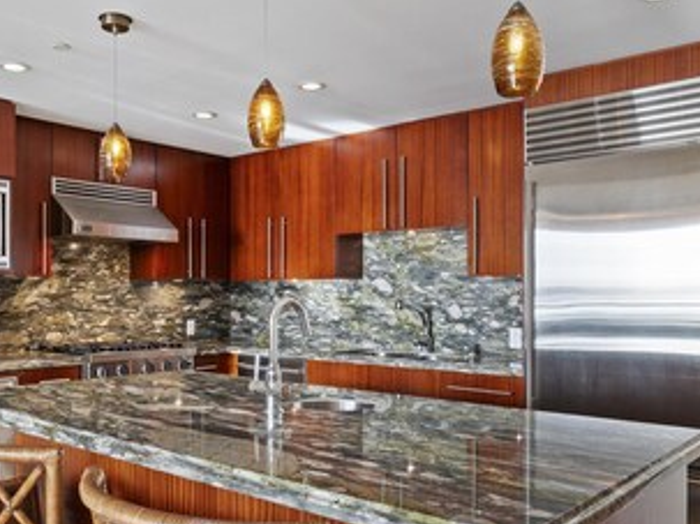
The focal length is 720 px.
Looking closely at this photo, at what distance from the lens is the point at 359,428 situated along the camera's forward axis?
5.96 ft

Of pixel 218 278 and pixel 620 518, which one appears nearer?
pixel 620 518

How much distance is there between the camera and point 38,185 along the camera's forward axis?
4.25 meters

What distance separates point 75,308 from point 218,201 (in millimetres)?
1351

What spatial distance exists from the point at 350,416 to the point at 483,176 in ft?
8.25

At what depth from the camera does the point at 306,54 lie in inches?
129

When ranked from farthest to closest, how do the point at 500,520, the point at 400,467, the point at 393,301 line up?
1. the point at 393,301
2. the point at 400,467
3. the point at 500,520

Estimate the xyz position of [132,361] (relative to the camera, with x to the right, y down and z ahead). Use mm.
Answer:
(-1361, 622, 4365)

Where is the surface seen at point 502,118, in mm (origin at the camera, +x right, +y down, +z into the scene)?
(825, -785, 4170)

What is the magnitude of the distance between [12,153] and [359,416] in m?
2.86

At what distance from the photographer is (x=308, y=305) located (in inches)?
219

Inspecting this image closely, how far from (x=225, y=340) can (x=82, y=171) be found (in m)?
1.90

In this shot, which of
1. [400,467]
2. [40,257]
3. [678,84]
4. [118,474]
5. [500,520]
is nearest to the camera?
[500,520]

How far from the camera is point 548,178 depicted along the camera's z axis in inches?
146

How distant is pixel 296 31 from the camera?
9.84ft

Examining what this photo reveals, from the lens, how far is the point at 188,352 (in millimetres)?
4798

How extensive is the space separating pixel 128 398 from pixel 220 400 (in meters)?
0.29

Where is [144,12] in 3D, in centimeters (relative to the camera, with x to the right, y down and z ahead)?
(-79, -95, 275)

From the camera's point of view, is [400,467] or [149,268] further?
[149,268]

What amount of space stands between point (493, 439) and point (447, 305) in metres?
3.03

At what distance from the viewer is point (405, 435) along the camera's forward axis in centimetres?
175

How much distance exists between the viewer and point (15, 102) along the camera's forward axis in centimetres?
391

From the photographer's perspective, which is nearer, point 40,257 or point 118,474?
point 118,474
